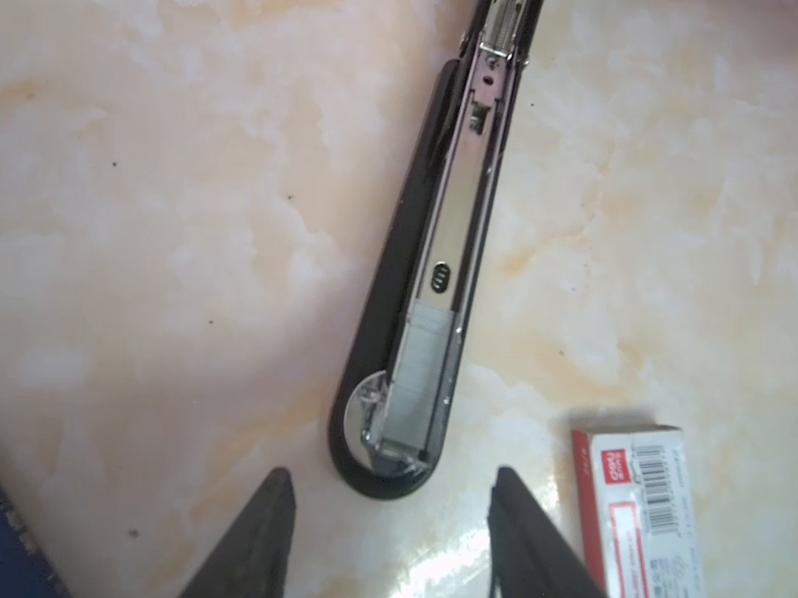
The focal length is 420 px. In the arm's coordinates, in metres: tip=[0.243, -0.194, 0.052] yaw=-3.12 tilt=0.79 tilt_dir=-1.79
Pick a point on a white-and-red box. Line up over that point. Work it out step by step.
White-and-red box: pixel (634, 491)
Going straight down, the gripper lands at: (359, 466)
Error right in the image ≈ 0.095 m
Error up in the image ≈ -0.012 m
Image right, in the arm's axes = (cos(yaw), sin(yaw)) = (cos(-3.12), sin(-3.12)) = (-1.000, -0.022)
Image up, in the arm's axes = (-sin(yaw), cos(yaw)) = (0.022, -1.000)
Move = error right × image right + error up × image up = 0.095 × (-1.000, -0.022) + (-0.012) × (0.022, -1.000) = (-0.095, 0.010) m
Target = tip + move = (0.243, -0.194) + (-0.095, 0.010) = (0.148, -0.184) m
Distance to move = √((-0.095)² + 0.010²) = 0.096 m
Already lined up (within 0.02 m)? 0.096 ≥ 0.02, so no
